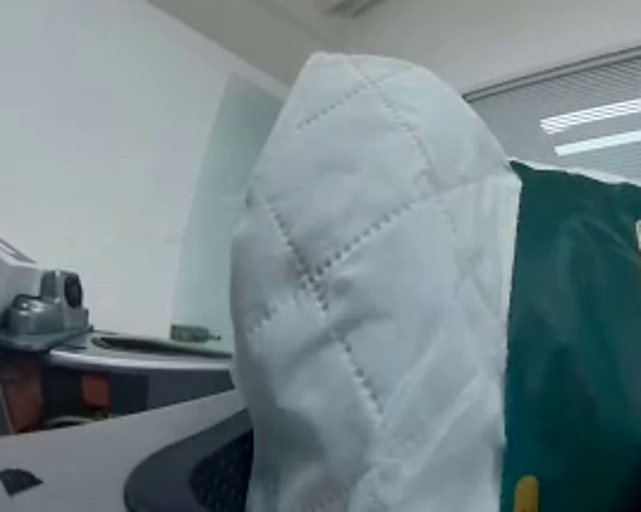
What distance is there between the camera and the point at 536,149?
50.59 inches

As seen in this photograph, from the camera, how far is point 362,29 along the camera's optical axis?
7.875ft

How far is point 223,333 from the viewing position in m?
1.786

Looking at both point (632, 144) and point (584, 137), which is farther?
point (584, 137)

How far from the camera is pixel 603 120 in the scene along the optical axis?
3.451ft

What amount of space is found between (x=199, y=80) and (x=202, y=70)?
52mm

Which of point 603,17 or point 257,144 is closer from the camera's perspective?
point 603,17

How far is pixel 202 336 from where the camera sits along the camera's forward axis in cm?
168.3

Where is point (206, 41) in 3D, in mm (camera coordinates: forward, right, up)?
(1704, -631, 1024)

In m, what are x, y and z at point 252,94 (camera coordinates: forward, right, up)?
(1.856, -0.392, 0.819)

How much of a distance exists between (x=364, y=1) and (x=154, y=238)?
2.113 m

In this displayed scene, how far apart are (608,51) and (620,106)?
0.899 ft

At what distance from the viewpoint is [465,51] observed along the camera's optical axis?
5.379 feet

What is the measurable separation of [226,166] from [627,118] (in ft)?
5.970

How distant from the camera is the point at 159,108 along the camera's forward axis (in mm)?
1602

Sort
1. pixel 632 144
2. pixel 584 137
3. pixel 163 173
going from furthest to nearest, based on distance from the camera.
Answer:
pixel 163 173 → pixel 584 137 → pixel 632 144

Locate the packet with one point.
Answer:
(410,405)

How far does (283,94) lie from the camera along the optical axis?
77.84 inches
